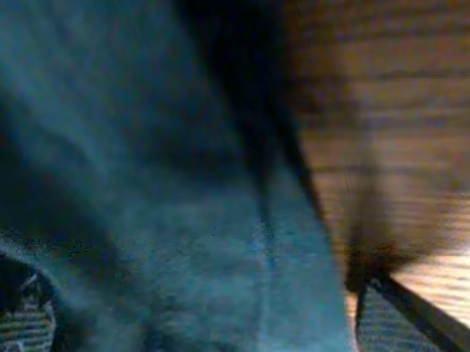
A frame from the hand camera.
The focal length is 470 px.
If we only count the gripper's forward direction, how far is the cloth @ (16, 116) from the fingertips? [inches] 0.7 in.
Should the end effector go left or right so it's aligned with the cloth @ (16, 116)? Hmm, left.
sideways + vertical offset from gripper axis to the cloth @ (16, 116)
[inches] It's 1.5 in left and 1.3 in up in the gripper's frame.
